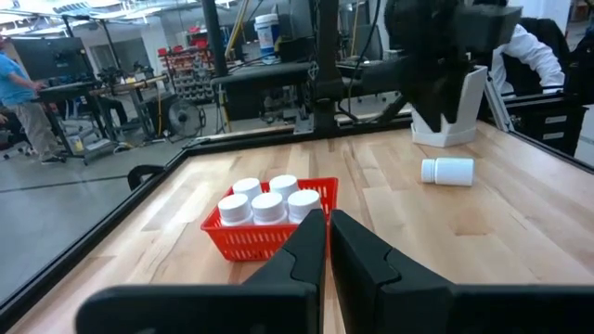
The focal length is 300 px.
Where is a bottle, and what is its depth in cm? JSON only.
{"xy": [444, 171], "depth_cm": 42.7}
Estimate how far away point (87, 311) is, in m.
0.035
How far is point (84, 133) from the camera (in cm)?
341.6
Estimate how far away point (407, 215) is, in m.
0.388
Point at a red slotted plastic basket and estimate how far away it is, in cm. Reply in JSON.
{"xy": [251, 242], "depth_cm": 33.3}
